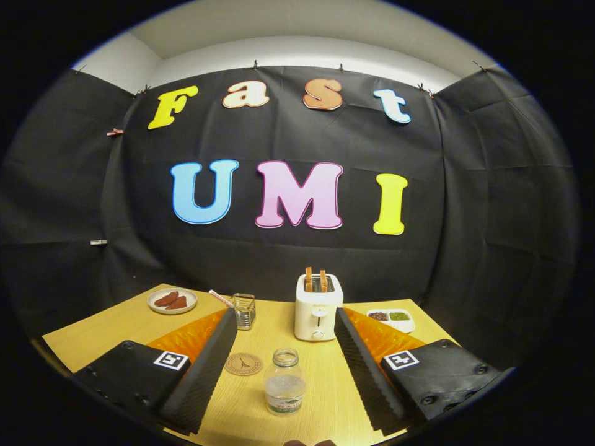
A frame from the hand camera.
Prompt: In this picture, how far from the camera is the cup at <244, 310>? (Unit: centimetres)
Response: About 52.9 centimetres.

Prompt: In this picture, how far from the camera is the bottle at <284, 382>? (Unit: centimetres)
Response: About 18.6 centimetres.

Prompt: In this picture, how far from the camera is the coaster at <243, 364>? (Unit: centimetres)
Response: About 33.6 centimetres.

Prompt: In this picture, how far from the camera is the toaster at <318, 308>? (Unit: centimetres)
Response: About 44.7 centimetres.

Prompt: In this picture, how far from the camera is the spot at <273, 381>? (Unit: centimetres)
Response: About 18.7 centimetres.

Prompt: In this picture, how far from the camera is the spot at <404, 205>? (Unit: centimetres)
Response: About 80.0 centimetres.

